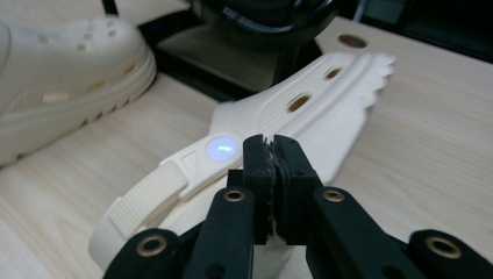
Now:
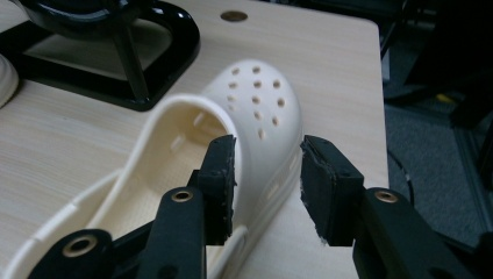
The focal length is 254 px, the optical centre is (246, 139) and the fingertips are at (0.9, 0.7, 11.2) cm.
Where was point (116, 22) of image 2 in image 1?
[294, 38]
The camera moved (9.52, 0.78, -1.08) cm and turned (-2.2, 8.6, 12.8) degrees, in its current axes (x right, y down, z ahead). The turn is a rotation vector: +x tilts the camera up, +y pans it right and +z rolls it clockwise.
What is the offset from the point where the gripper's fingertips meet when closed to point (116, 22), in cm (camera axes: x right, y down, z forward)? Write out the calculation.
Match in image 1: (294, 38)
Lens distortion: small
With the camera's turn undone = (294, 38) rotated by (2.2, -8.6, -12.8) degrees = (231, 24)
Parallax in x = 231 - 116 = 115 px
Pixels from centre = 231 - 246 = -15 px
Depth = (focal length * move right - pixels from centre * move ahead) / parallax = (254 * 9.52 - (-15) * (-1.08)) / 115 = (2418.08 - 16.2) / 115 = 2401.88 / 115 = 20.9 cm
Right of the camera = (x - centre x) * depth / focal length = (116 - 246) * 20.9 / 254 = -10.7 cm
Down from the camera = (y - centre y) * depth / focal length = (22 - 139) * 20.9 / 254 = -9.6 cm
From the fingertips = (right, down, depth) - fingertips = (-10.7, -9.6, 20.9) - (0.9, 0.7, 11.2) = (-11.6, -10.3, 9.7) cm
If I closed now, would that point be between the fingertips? no
